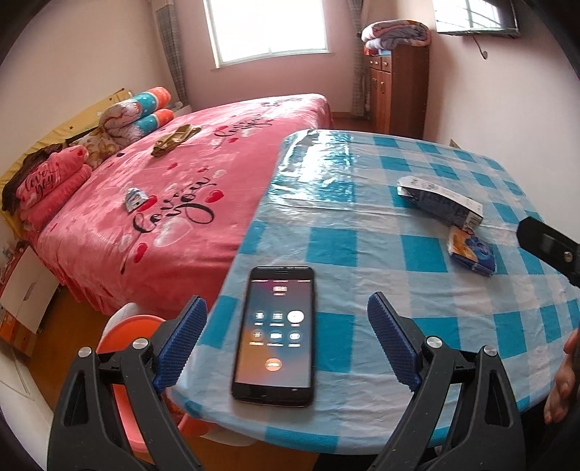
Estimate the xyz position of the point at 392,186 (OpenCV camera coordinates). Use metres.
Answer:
(0.170, -0.082, 0.324)

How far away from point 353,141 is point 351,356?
0.44 meters

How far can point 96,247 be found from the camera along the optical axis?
1.648 ft

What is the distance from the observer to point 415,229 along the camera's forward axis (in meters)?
0.26

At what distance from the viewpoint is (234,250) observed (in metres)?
0.39

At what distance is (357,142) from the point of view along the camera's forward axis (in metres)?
0.45

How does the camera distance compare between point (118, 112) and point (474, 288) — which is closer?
point (474, 288)

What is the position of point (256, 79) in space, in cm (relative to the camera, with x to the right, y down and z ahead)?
(-36.8, -194.0, 221.6)

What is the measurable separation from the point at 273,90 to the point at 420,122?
1788mm

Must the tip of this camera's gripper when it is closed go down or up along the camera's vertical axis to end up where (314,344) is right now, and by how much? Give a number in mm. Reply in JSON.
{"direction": "down", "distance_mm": 54}

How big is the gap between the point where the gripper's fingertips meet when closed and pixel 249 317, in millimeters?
78

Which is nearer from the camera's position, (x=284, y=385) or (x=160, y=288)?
(x=284, y=385)

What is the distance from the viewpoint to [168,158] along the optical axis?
87.4 cm

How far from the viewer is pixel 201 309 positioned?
0.345 feet

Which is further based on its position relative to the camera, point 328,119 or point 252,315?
point 328,119

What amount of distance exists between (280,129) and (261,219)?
2.207ft

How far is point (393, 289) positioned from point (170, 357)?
20.3 cm

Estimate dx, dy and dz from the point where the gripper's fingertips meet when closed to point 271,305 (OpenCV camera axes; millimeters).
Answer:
(-14, 28, 67)

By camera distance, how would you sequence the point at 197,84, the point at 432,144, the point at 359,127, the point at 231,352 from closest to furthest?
the point at 231,352
the point at 432,144
the point at 359,127
the point at 197,84

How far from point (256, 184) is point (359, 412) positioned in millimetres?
522

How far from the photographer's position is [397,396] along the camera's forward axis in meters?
0.13

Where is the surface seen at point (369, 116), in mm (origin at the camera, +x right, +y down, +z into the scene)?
(945, -1368, 2139)

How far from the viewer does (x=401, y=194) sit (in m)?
0.29

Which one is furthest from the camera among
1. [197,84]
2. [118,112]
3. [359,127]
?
[197,84]

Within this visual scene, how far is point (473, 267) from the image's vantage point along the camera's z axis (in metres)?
0.20

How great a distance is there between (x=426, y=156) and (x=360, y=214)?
0.28 meters

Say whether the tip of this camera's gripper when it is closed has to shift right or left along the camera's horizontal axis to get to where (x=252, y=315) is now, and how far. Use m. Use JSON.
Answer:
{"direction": "left", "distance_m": 0.031}
